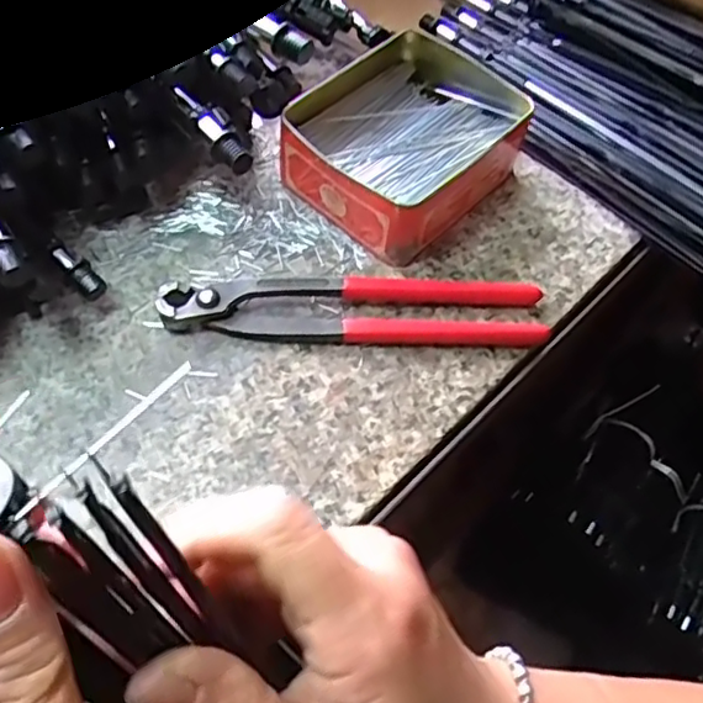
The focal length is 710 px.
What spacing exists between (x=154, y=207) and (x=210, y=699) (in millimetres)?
306

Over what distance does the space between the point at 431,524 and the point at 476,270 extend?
28.02 inches

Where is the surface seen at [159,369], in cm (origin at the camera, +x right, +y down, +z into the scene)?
(-9.4, 0.9, 35.1)

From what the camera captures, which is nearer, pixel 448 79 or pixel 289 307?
pixel 289 307

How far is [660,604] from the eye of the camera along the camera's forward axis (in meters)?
0.86

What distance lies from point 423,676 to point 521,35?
1.508 feet

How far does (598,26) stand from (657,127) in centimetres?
8.1

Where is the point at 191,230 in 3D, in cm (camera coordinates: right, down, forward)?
(-8.9, -6.8, 39.8)

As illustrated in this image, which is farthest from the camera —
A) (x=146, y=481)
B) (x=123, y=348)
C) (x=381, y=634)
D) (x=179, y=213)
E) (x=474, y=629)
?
(x=474, y=629)

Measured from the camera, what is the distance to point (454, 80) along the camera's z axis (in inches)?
16.95

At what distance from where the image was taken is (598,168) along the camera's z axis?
16.99 inches

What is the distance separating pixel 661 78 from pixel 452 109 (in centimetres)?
13.4

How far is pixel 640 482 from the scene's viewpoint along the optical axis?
36.40 inches

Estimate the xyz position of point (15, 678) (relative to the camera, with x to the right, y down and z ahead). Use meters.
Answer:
(-0.054, 0.052, 0.114)

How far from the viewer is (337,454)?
33.6cm

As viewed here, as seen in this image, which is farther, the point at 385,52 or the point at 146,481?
the point at 385,52

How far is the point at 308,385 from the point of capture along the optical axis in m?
0.35

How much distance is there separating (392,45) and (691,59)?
0.18 m

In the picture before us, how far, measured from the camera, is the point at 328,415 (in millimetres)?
346

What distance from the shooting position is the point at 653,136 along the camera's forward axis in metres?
0.43

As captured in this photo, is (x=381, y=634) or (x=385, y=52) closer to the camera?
(x=381, y=634)

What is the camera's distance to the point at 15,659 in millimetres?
115

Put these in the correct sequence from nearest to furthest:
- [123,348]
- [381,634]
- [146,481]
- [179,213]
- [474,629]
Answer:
[381,634] < [146,481] < [123,348] < [179,213] < [474,629]
